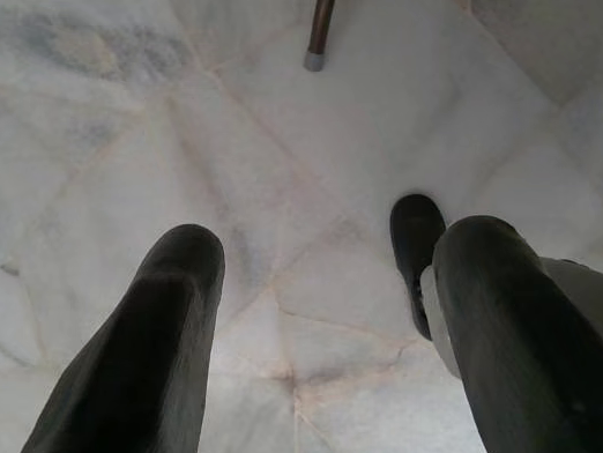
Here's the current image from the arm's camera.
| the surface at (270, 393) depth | 64.7 centimeters |
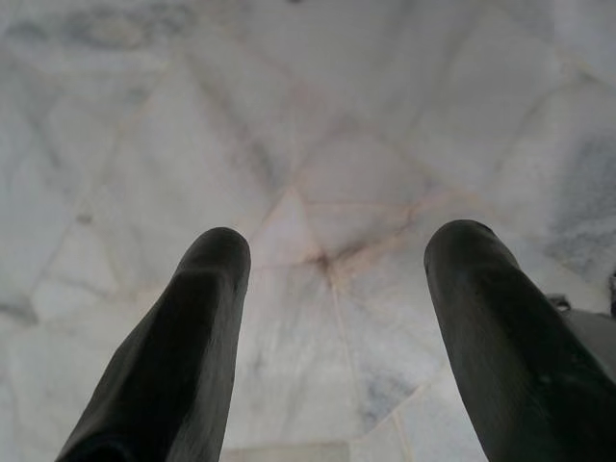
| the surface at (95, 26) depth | 76.1 centimeters |
